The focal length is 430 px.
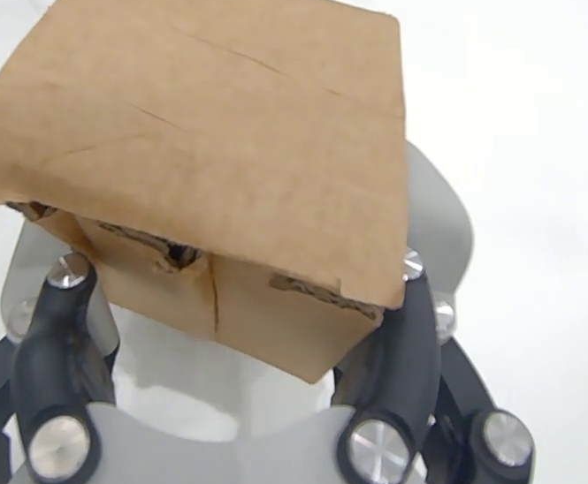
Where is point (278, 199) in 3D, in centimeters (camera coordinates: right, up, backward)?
(-0.3, 0.7, -7.5)

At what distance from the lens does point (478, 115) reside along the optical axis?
259mm

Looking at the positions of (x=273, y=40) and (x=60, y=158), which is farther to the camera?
(x=273, y=40)

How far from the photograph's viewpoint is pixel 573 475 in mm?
190

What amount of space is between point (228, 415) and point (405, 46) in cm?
23.8

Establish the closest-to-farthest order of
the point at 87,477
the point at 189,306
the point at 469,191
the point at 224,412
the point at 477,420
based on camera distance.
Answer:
the point at 87,477 → the point at 477,420 → the point at 189,306 → the point at 224,412 → the point at 469,191

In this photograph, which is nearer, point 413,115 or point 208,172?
point 208,172

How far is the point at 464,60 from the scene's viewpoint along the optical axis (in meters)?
0.278

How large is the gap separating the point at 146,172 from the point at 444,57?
261 millimetres

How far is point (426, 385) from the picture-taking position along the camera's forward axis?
0.246 feet

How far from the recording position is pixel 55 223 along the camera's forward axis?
0.080 m

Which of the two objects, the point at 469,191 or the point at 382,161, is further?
the point at 469,191

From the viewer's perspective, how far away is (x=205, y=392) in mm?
165

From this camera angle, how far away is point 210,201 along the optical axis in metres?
0.072

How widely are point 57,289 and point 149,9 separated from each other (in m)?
0.065

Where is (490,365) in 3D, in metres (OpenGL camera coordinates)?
(0.081, -0.051, -0.199)

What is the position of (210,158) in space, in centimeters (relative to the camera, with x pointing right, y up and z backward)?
(-1.6, 1.5, -7.5)

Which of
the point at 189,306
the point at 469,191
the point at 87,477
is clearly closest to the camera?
the point at 87,477

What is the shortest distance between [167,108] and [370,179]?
41mm

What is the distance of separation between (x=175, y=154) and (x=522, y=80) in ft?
0.936

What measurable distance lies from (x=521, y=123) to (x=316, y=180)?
0.237 metres

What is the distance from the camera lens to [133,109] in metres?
0.076

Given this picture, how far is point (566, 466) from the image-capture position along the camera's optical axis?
191mm
